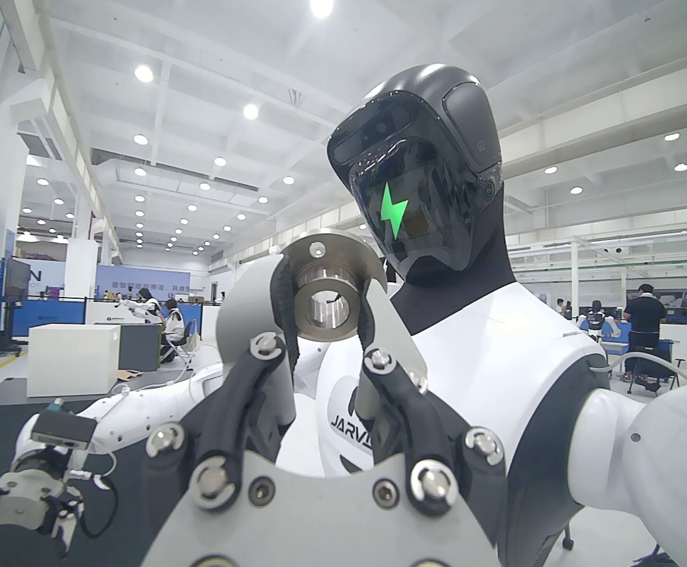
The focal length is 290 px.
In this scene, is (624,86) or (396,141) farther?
(624,86)

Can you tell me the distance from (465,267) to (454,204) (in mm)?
73

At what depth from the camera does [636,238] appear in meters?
6.401

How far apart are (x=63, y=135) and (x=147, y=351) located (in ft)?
14.555

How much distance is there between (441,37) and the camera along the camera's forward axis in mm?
3762

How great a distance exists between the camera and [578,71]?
4131mm

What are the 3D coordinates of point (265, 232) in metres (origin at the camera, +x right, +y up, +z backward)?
(-2.139, 1.387, -7.945)

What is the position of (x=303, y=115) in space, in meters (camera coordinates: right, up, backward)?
(-0.675, 2.844, -4.901)

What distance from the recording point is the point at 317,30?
3632mm

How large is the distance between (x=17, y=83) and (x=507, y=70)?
275.06 inches

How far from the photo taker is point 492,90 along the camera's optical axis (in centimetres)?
460.8

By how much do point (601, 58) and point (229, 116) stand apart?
223.13 inches

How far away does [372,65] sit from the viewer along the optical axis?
13.568 feet

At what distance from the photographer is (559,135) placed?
16.096 feet

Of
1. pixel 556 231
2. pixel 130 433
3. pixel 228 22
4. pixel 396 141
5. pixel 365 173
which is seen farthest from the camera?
pixel 556 231

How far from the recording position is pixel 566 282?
7248 millimetres

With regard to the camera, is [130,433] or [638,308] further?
[638,308]

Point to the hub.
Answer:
(325,279)
